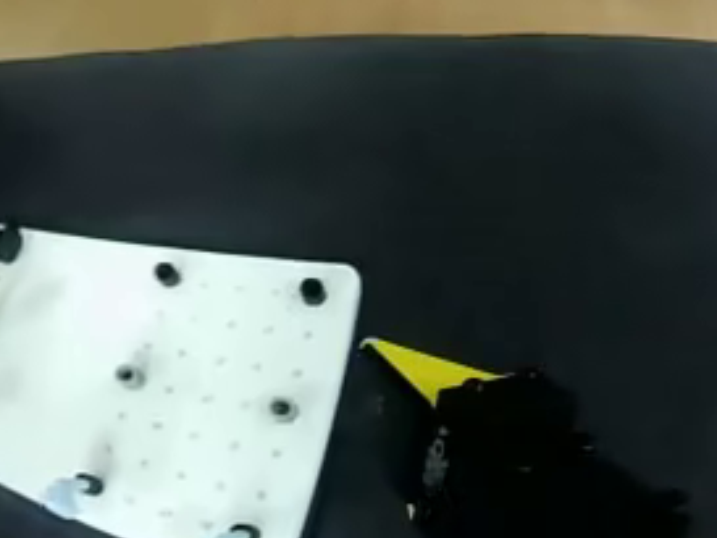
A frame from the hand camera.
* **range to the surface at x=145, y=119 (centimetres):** 36.3
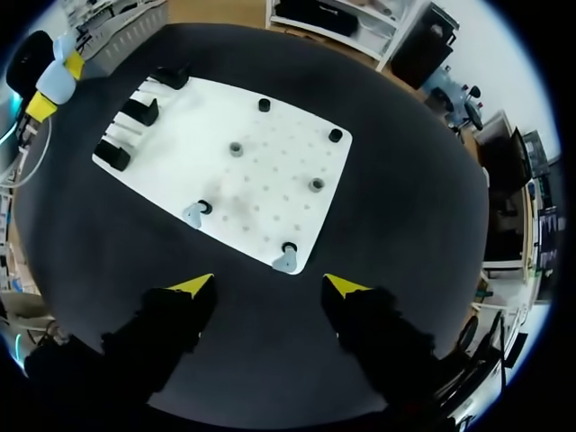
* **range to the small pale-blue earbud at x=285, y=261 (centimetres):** 13.0
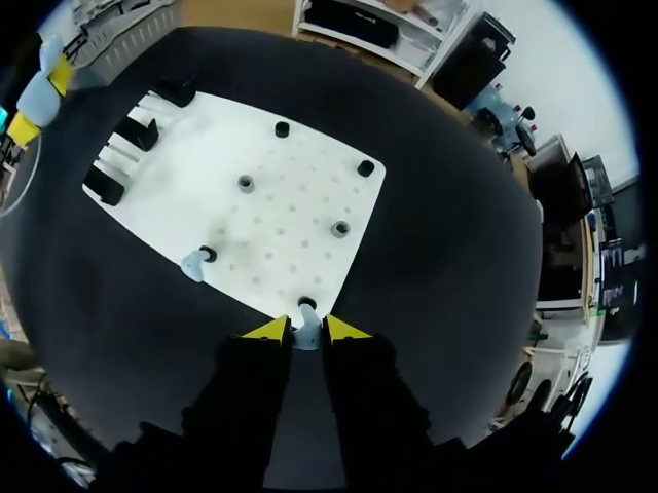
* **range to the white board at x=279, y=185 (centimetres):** 17.0
